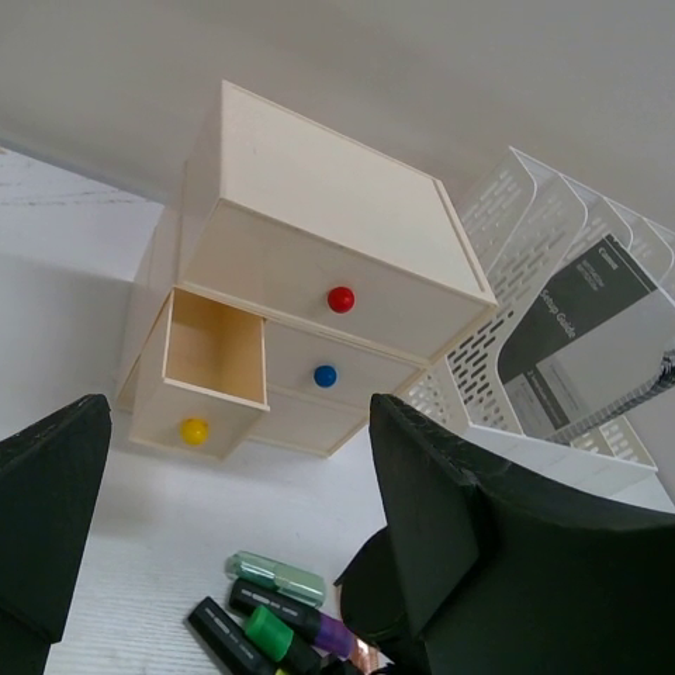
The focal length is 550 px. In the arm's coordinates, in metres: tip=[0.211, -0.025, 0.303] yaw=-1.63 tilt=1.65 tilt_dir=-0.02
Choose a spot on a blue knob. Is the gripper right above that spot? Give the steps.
Blue knob: at (326, 376)
Spot straight below the gripper: (39, 670)
Gap right in the picture ≈ 0.155 m
Gap up in the picture ≈ 0.207 m
Picture right, in the arm's axes = (cos(yaw), sin(yaw)) = (cos(-1.63), sin(-1.63)) = (-0.059, -0.998)
Picture up, in the arm's axes = (-sin(yaw), cos(yaw)) = (0.998, -0.059)
Move = gap right × picture right + gap up × picture up = 0.155 × (-0.059, -0.998) + 0.207 × (0.998, -0.059) = (0.197, -0.167) m
Target = tip + move = (0.211, -0.025) + (0.197, -0.167) = (0.408, -0.192) m
Distance to move = √(0.197² + (-0.167)²) = 0.258 m
Lined up (within 0.02 m)? 0.258 ≥ 0.02, so no
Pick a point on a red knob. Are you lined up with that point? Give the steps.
Red knob: at (342, 298)
Spot straight below the gripper: (39, 670)
Gap right in the picture ≈ 0.119 m
Gap up in the picture ≈ 0.202 m
Picture right, in the arm's axes = (cos(yaw), sin(yaw)) = (cos(-1.63), sin(-1.63)) = (-0.059, -0.998)
Picture up, in the arm's axes = (-sin(yaw), cos(yaw)) = (0.998, -0.059)
Move = gap right × picture right + gap up × picture up = 0.119 × (-0.059, -0.998) + 0.202 × (0.998, -0.059) = (0.195, -0.131) m
Target = tip + move = (0.211, -0.025) + (0.195, -0.131) = (0.406, -0.156) m
Distance to move = √(0.195² + (-0.131)²) = 0.235 m
Lined up (within 0.02 m)? 0.235 ≥ 0.02, so no
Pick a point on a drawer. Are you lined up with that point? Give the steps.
Drawer: at (201, 366)
Spot straight below the gripper: (39, 670)
Gap right in the picture ≈ 0.060 m
Gap up in the picture ≈ 0.210 m
Picture right, in the arm's axes = (cos(yaw), sin(yaw)) = (cos(-1.63), sin(-1.63)) = (-0.059, -0.998)
Picture up, in the arm's axes = (-sin(yaw), cos(yaw)) = (0.998, -0.059)
Move = gap right × picture right + gap up × picture up = 0.060 × (-0.059, -0.998) + 0.210 × (0.998, -0.059) = (0.206, -0.072) m
Target = tip + move = (0.211, -0.025) + (0.206, -0.072) = (0.417, -0.097) m
Distance to move = √(0.206² + (-0.072)²) = 0.218 m
Lined up (within 0.02 m)? 0.218 ≥ 0.02, so no
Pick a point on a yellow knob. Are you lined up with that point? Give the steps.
Yellow knob: at (194, 429)
Spot straight below the gripper: (39, 670)
Gap right in the picture ≈ 0.047 m
Gap up in the picture ≈ 0.120 m
Picture right, in the arm's axes = (cos(yaw), sin(yaw)) = (cos(-1.63), sin(-1.63)) = (-0.059, -0.998)
Picture up, in the arm's axes = (-sin(yaw), cos(yaw)) = (0.998, -0.059)
Move = gap right × picture right + gap up × picture up = 0.047 × (-0.059, -0.998) + 0.120 × (0.998, -0.059) = (0.117, -0.054) m
Target = tip + move = (0.211, -0.025) + (0.117, -0.054) = (0.328, -0.079) m
Distance to move = √(0.117² + (-0.054)²) = 0.129 m
Lined up (within 0.02 m)? 0.129 ≥ 0.02, so no
